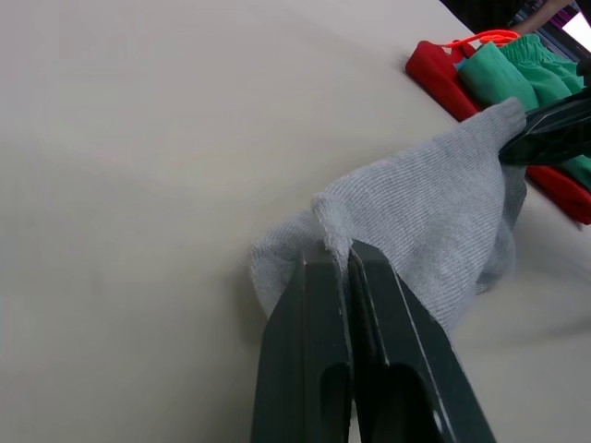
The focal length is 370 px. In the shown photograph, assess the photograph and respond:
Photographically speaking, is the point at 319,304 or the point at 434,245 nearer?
the point at 319,304

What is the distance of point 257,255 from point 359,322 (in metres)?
0.05

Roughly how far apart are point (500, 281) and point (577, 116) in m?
0.09

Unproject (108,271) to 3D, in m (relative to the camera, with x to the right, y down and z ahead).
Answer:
(-0.054, 0.015, 0.105)

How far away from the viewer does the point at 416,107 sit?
283mm

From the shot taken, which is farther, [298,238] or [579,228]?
[579,228]

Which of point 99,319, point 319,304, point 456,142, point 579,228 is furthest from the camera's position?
point 579,228

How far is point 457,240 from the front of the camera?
0.393 ft

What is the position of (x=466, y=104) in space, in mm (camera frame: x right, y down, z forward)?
(156, -104, 324)

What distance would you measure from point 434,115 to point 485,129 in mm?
138

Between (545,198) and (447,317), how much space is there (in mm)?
284

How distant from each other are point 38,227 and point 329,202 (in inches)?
3.31

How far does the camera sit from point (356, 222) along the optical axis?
0.10m

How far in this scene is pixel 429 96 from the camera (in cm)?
31.8

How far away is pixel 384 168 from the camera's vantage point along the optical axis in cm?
11.8

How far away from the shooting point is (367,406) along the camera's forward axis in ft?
0.21

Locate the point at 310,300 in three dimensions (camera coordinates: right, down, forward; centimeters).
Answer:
(0.3, 1.5, 6.5)

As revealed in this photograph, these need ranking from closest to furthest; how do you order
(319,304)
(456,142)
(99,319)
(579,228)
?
(319,304) → (99,319) → (456,142) → (579,228)

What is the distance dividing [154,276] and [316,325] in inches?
2.63

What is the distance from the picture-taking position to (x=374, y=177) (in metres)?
0.11

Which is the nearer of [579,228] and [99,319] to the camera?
[99,319]

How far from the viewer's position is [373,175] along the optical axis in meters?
0.11

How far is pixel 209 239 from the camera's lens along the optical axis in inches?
4.89
